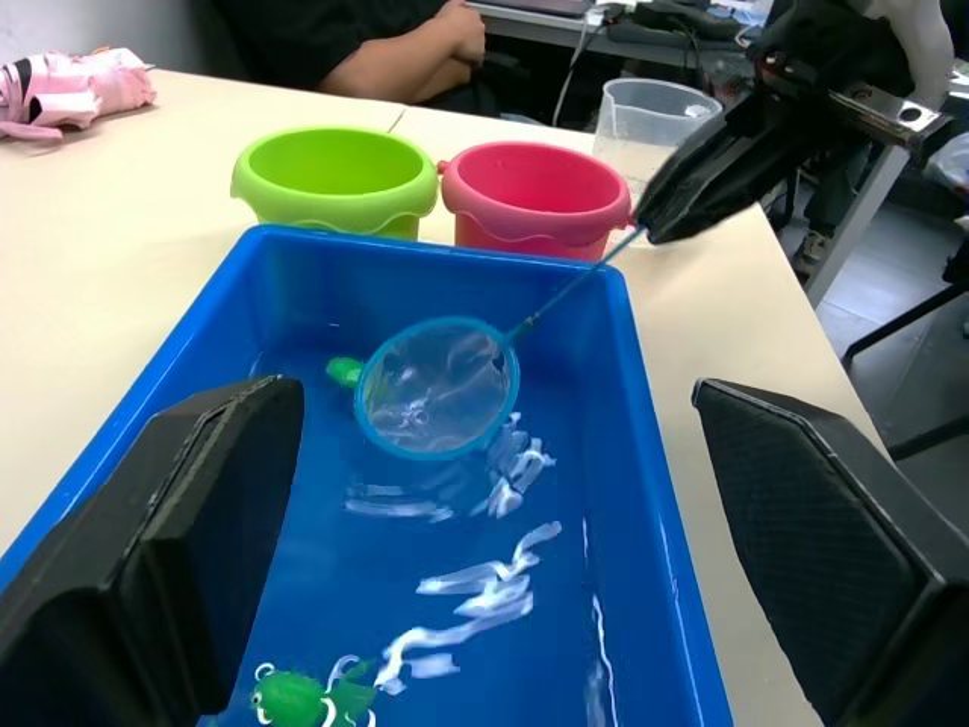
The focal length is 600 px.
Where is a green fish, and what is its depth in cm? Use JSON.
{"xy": [288, 697], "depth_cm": 18.4}
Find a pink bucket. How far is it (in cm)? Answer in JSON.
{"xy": [495, 182], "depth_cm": 42.1}
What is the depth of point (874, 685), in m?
0.06
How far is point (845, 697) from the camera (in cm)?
6.4
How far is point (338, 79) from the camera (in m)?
0.88
